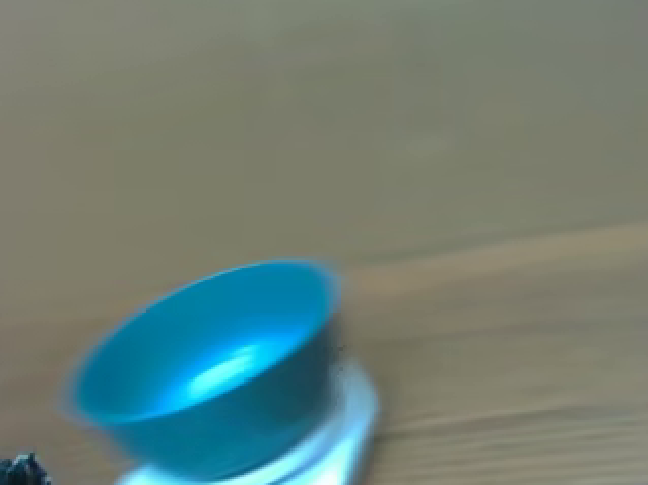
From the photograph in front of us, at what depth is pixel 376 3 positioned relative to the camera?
22.78 inches

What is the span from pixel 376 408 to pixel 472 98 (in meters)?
0.294

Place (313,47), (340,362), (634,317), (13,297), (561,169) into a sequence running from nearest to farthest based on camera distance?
(340,362)
(634,317)
(561,169)
(313,47)
(13,297)

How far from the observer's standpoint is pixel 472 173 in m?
0.613

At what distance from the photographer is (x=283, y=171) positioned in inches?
26.98

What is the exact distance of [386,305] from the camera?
1.913ft

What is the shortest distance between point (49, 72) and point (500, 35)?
1.585 feet

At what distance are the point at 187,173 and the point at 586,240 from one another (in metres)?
0.418

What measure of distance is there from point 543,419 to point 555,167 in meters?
0.274

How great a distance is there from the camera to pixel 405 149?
2.059 feet

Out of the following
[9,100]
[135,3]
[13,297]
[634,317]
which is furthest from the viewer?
[13,297]

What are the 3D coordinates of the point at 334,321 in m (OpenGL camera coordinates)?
(0.007, -0.046, -0.383)

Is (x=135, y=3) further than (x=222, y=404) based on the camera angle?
Yes

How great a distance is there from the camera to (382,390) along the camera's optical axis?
0.466 m

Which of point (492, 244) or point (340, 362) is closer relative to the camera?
point (340, 362)

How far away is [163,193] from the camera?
2.475 feet

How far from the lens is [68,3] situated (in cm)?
69.2

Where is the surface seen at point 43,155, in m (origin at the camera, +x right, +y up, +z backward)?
(-0.325, 0.102, -0.793)

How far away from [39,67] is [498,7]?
1.627ft

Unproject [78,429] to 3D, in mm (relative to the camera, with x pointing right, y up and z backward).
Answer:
(-203, -156, -561)

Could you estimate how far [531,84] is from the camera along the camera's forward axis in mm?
560

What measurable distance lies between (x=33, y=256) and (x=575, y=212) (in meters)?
0.668

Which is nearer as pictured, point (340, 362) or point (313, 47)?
point (340, 362)
